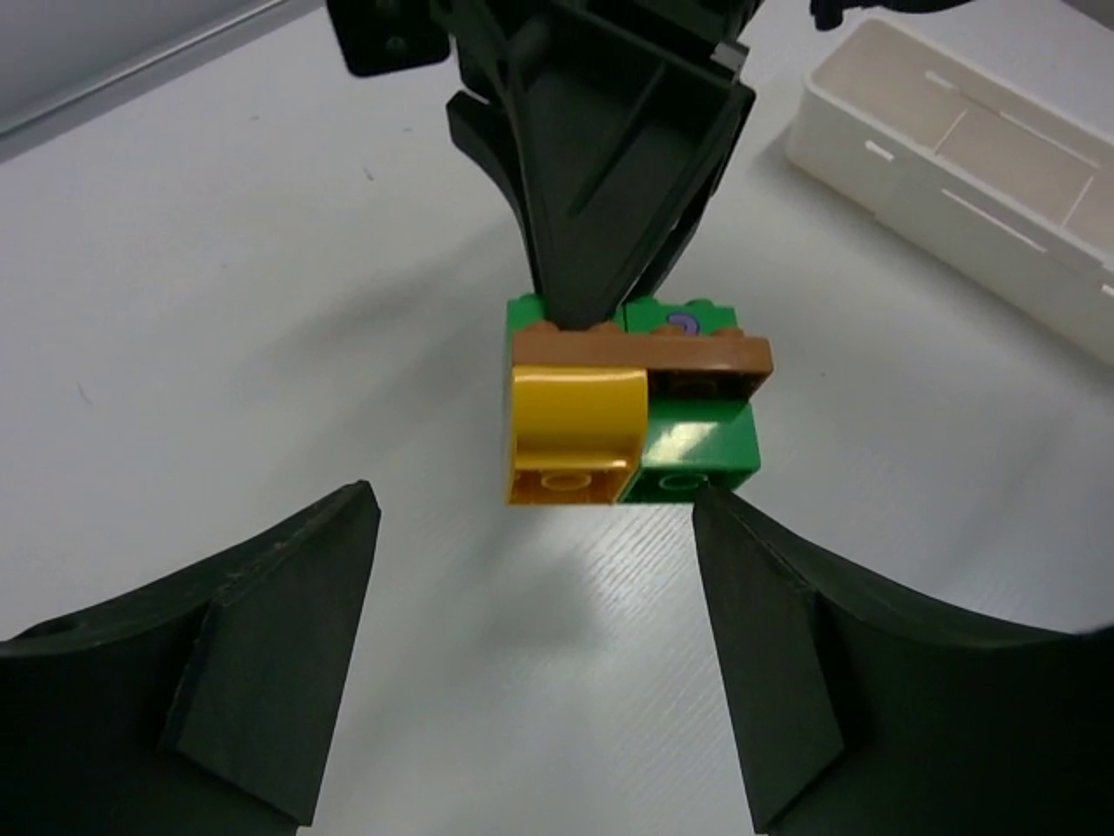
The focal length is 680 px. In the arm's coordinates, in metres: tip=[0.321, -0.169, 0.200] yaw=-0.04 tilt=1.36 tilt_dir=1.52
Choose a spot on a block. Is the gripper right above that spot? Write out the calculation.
Block: pixel (630, 415)
Going straight down, the gripper lands at: (532, 649)
Offset right in the picture ≈ 0.022 m
Offset up in the picture ≈ 0.018 m
Picture right, in the arm's axes = (cos(yaw), sin(yaw)) = (cos(-0.04), sin(-0.04)) = (0.999, -0.040)
Picture up, in the arm's axes = (-sin(yaw), cos(yaw)) = (0.040, 0.999)
Move = offset right × picture right + offset up × picture up = 0.022 × (0.999, -0.040) + 0.018 × (0.040, 0.999) = (0.023, 0.017) m
New position = tip + move = (0.321, -0.169) + (0.023, 0.017) = (0.344, -0.152) m
Distance to move = √(0.023² + 0.017²) = 0.029 m
Lined up (within 0.02 m)? 0.029 ≥ 0.02, so no
